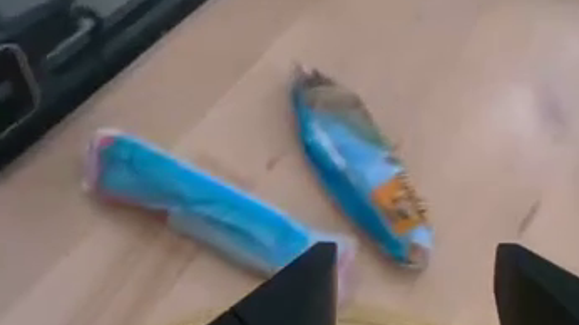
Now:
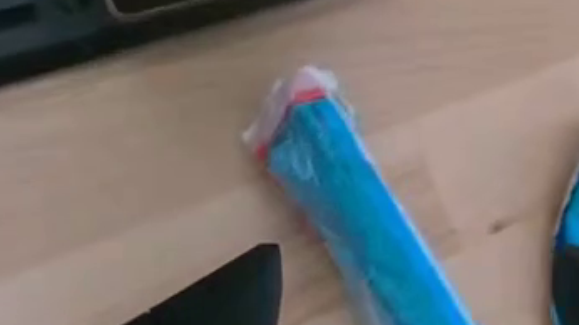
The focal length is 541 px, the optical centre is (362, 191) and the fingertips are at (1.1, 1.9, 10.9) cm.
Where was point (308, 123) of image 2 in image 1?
[113, 153]
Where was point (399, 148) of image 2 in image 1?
[192, 149]
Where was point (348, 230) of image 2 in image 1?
[170, 194]
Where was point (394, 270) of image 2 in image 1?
[208, 200]
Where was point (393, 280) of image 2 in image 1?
[211, 205]
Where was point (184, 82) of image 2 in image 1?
[28, 181]
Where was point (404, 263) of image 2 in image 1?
[213, 194]
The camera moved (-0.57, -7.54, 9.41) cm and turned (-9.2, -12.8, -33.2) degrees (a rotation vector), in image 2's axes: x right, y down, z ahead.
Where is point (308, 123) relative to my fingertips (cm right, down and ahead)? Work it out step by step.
Same point in image 1: (113, 153)
Lens distortion: small
Corrected for the turn = (113, 153) rotated by (9.2, 12.8, 33.2) degrees = (317, -21)
Parallax in y = -21 − 123 = -144 px
Pixels from centre = -21 − 191 = -212 px
Depth = (focal length × move down − pixels from centre × move ahead) / parallax = (541 × (-7.54) − (-212) × 9.41) / (-144) = (-4079.14 − (-1994.92)) / (-144) = -2084.22 / (-144) = 14.5 cm
Right of the camera = (x − centre x) × depth / focal length = (308 − 362) × 14.5 / 541 = -1.4 cm
Down from the camera = (y − centre y) × depth / focal length = (123 − 191) × 14.5 / 541 = -1.8 cm
Offset = (right, down, depth) − fingertips = (-1.4, -1.8, 14.5) − (1.1, 1.9, 10.9) = (-2.5, -3.7, 3.6) cm
Would closing now pinch that exact spot? no
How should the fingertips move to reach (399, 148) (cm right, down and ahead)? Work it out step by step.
Same point in image 1: (192, 149)
Lens distortion: small
Corrected for the turn = (192, 149) rotated by (9.2, 12.8, 33.2) degrees = (383, 14)
Parallax in y = 14 − 148 = -134 px
Pixels from centre = 14 − 191 = -177 px
Depth = (focal length × move down − pixels from centre × move ahead) / parallax = (541 × (-7.54) − (-177) × 9.41) / (-134) = (-4079.14 − (-1665.57)) / (-134) = -2413.57 / (-134) = 18.0 cm
Right of the camera = (x − centre x) × depth / focal length = (399 − 362) × 18.0 / 541 = 1.2 cm
Down from the camera = (y − centre y) × depth / focal length = (148 − 191) × 18.0 / 541 = -1.4 cm
Offset = (right, down, depth) − fingertips = (1.2, -1.4, 18.0) − (1.1, 1.9, 10.9) = (0.1, -3.3, 7.1) cm
Would closing now pinch that exact spot? no
